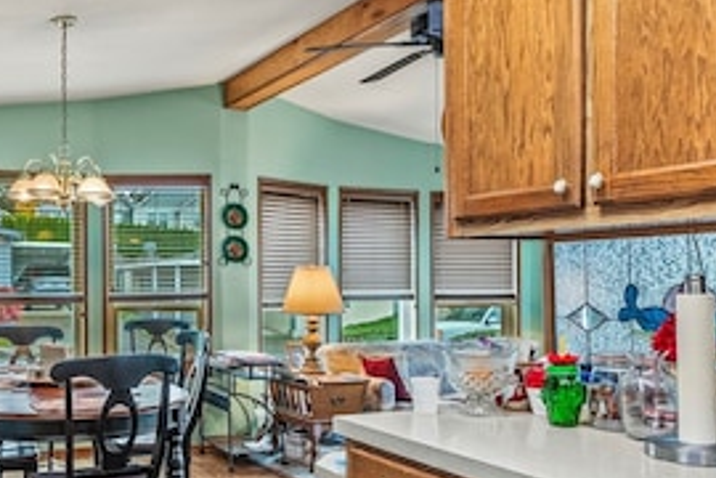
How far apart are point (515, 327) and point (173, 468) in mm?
4669

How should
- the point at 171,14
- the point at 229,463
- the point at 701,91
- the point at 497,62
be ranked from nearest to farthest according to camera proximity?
the point at 701,91 → the point at 497,62 → the point at 171,14 → the point at 229,463

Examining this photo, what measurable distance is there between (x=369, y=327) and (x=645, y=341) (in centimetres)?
513

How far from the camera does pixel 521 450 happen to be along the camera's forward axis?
6.07 feet

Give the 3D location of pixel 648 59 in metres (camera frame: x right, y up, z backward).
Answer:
(0.54, 0.34, -1.87)

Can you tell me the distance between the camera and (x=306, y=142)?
7170 millimetres

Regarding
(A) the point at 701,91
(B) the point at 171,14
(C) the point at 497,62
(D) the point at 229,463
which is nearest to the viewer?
(A) the point at 701,91

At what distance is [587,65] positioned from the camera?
2.01m

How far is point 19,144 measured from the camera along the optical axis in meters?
5.94

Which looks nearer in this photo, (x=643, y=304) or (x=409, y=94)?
(x=643, y=304)

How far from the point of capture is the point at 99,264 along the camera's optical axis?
6.16 meters

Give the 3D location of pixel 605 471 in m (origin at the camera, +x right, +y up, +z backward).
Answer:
(0.43, -0.42, -1.67)

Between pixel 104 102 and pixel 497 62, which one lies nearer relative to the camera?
pixel 497 62

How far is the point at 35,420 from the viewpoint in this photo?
3.06 meters

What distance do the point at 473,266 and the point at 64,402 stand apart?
5162 millimetres

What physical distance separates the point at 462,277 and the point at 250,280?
2.07 metres

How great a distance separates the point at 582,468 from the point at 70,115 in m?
5.25

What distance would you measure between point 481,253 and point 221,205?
2504 millimetres

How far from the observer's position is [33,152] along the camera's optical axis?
5.99m

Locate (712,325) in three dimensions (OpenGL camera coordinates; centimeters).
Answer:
(67, -17, -186)

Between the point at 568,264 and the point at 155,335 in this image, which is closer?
the point at 568,264

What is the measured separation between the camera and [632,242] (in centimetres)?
242

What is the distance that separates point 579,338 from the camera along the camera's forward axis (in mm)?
2563
